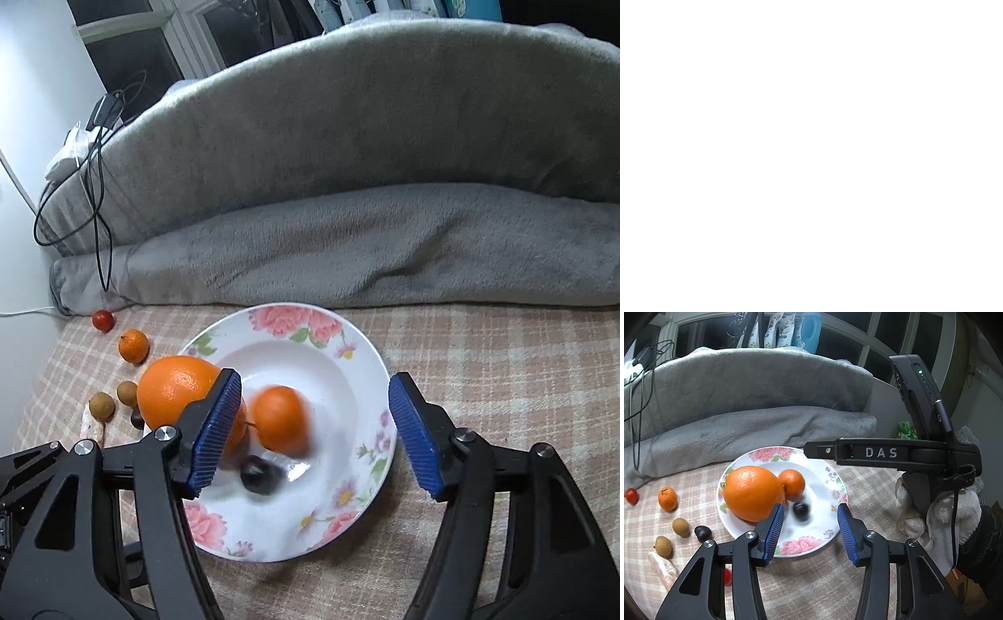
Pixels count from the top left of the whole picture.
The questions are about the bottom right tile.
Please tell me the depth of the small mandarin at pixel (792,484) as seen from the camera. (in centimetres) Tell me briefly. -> 18.7 cm or so.
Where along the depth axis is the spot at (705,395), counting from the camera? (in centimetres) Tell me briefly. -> About 18.5 cm from the camera.
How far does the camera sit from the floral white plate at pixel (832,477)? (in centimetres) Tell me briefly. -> It's about 22.7 cm away.
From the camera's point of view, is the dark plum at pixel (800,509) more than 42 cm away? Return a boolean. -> False
